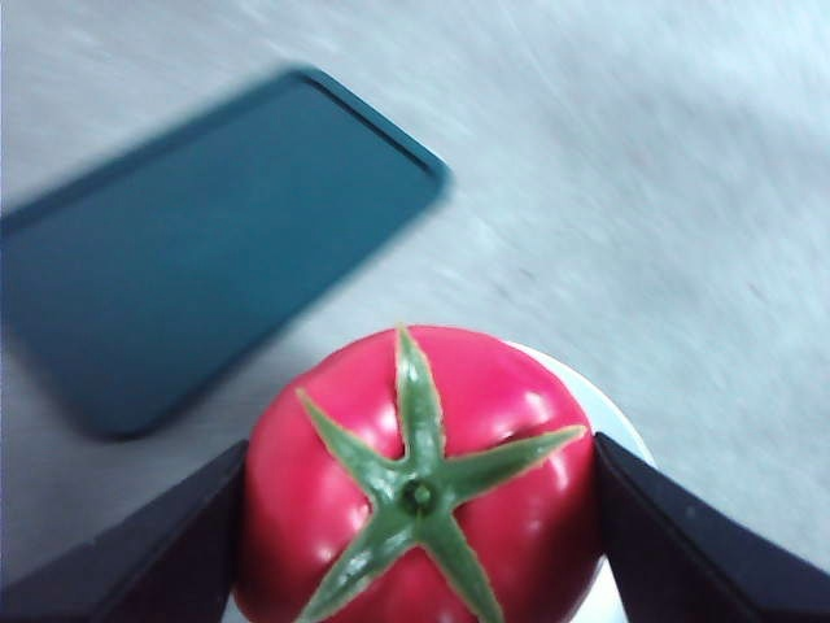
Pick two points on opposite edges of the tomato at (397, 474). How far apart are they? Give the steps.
Physical size ≈ 6.6 cm
Opposite edges: (245, 474), (592, 474)
Size in the image = 592 - 245 = 347 px
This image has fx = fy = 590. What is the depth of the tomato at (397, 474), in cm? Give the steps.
Depth = focal length * physical size / size in the image = 590 * 6.6 / 347 = 11.2 cm
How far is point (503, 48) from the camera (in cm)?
51.5
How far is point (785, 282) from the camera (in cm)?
42.7
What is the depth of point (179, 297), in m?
0.332
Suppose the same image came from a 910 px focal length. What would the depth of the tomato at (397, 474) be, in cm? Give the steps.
Depth = focal length * physical size / size in the image = 910 * 6.6 / 347 = 17.3 cm
